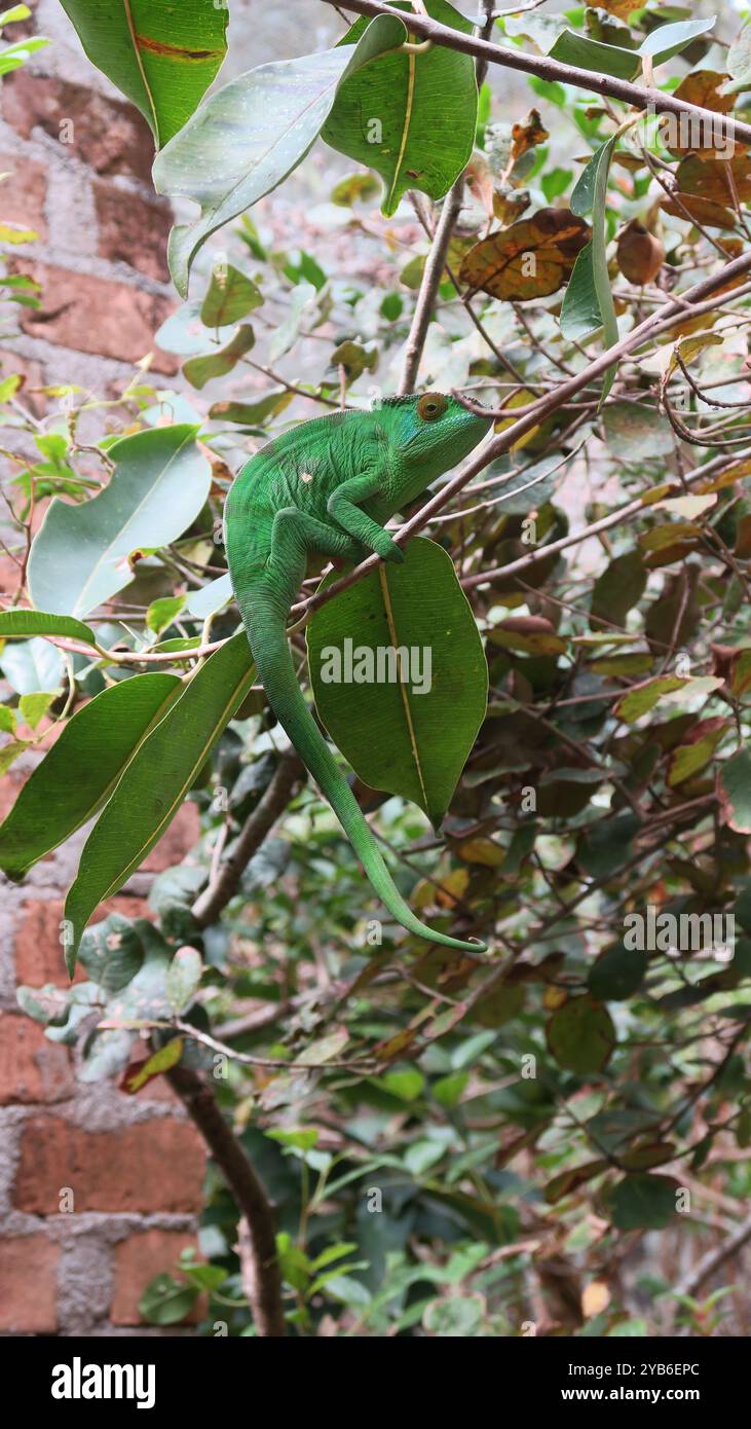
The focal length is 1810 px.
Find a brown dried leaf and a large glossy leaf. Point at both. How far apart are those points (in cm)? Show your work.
Brown dried leaf: pixel (527, 256), depth ≈ 118.6 cm
Large glossy leaf: pixel (157, 780), depth ≈ 96.6 cm
Gap in the image plane ≈ 39.9 cm
Depth gap = 118.6 − 96.6 = 22.0 cm
Distance = √(gap in the image plane² + depth gap²) = √(39.9² + 22.0²) = 45.6 cm
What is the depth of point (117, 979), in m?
1.392
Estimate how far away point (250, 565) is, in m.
0.929
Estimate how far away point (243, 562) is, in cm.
92.9
